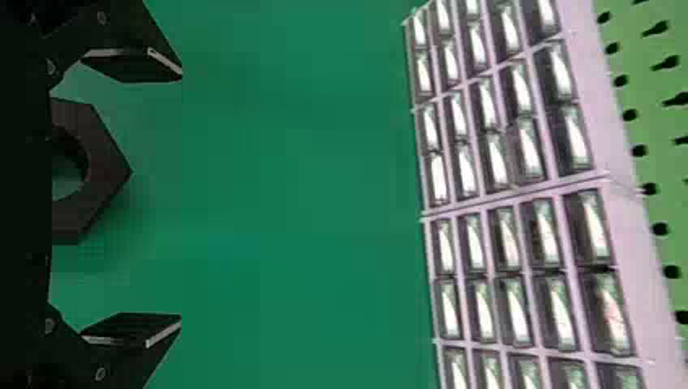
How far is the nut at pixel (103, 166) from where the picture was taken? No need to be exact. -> 0.23 m
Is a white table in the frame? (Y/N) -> N
